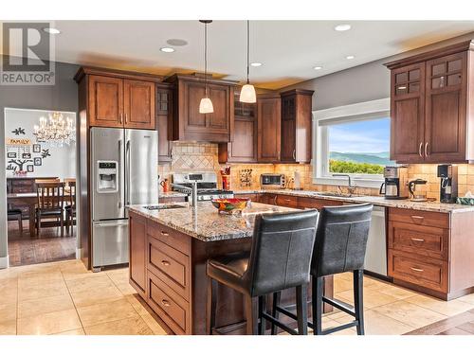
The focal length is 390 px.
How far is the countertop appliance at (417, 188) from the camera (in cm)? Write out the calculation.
Endpoints: (417, 178), (417, 201)
Real span ≈ 25.5 cm
Span in pixels = 201 - 178 = 23 px
Depth = focal length * real span / span in pixels = 390 * 25.5 / 23 = 432.4 cm
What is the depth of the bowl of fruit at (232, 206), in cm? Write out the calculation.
Endpoints: (211, 203), (249, 201)
Real span ≈ 31.8 cm
Span in pixels = sqrt((249 - 211)^2 + (203 - 201)^2) = 38 px
Depth = focal length * real span / span in pixels = 390 * 31.8 / 38 = 326.4 cm
